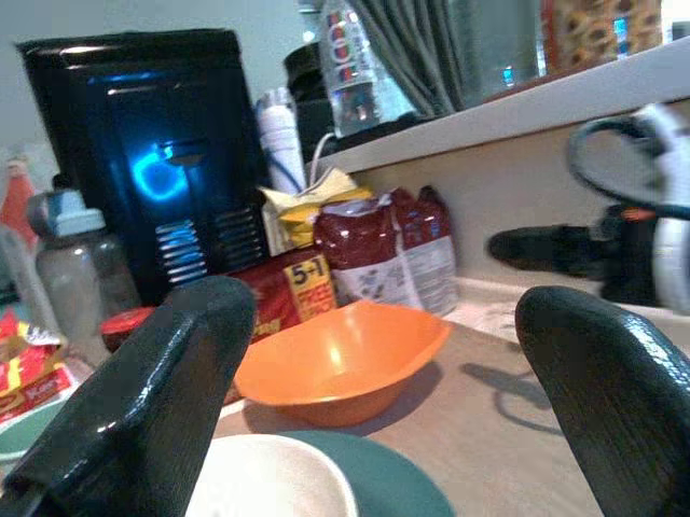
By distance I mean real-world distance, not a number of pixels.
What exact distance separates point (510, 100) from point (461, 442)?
0.971 feet

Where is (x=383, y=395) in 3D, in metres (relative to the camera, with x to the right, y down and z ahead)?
(0.028, 0.104, 0.332)

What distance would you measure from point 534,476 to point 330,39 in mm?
718

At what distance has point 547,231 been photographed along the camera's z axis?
0.882 ft

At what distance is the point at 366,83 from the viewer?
739 millimetres

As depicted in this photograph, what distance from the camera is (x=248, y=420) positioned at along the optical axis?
0.416 metres

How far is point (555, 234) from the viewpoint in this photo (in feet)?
0.863

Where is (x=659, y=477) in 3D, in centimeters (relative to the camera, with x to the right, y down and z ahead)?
(4.4, 3.1, 6.1)

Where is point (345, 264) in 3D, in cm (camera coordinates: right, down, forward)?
(-0.2, 0.7, 50.5)

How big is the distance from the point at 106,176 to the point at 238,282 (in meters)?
0.567

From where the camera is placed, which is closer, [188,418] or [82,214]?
[188,418]

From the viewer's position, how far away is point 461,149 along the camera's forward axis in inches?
19.39

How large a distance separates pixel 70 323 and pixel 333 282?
305mm

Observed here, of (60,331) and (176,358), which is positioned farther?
(60,331)

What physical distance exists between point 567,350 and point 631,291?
0.620ft

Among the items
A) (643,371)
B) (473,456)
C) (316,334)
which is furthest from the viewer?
(316,334)

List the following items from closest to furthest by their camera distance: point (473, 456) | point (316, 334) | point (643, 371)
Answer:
point (643, 371) < point (473, 456) < point (316, 334)

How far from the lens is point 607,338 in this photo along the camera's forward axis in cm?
7.2

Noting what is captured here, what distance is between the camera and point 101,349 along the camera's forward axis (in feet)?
1.596

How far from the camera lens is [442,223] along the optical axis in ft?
1.780

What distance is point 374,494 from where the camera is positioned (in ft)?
0.823

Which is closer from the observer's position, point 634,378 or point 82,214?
point 634,378

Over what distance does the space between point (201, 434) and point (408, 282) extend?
1.508 ft
